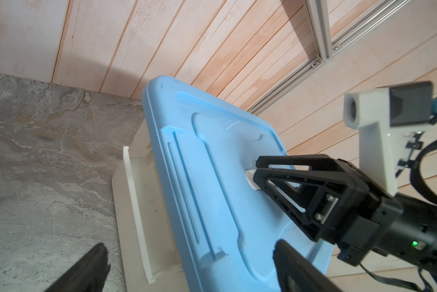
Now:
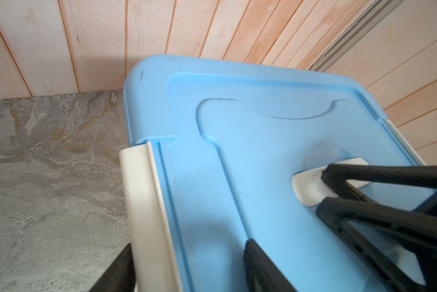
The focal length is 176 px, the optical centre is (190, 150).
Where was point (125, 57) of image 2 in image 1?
[109, 66]
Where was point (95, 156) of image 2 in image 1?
[64, 147]
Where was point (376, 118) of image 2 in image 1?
[281, 150]
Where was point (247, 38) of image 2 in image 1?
[206, 80]
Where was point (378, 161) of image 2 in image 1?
hidden
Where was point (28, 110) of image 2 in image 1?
out of view
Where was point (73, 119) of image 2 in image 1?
[42, 107]
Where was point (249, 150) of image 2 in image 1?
[221, 149]
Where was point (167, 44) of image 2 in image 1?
[147, 66]
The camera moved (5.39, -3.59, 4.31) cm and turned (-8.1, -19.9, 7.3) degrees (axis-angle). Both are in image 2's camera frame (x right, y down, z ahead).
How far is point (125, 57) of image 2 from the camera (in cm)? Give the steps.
In image 1: (109, 66)
Lens distortion: small, but non-square pixels can throw off triangulation
Depth by eye: about 29.1 cm
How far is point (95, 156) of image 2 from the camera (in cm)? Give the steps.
In image 1: (64, 147)
Lens distortion: small
Without the rotation = (64, 147) rotated by (8.1, 19.9, -7.3) degrees = (139, 134)
Parallax in x = 139 - 95 = 44 px
Pixels from centre = 139 - 190 = -51 px
Depth = (focal length * move right - pixels from centre * move ahead) / parallax = (176 * 5.39 - (-51) * 4.31) / 44 = (948.64 - (-219.81)) / 44 = 1168.45 / 44 = 26.6 cm
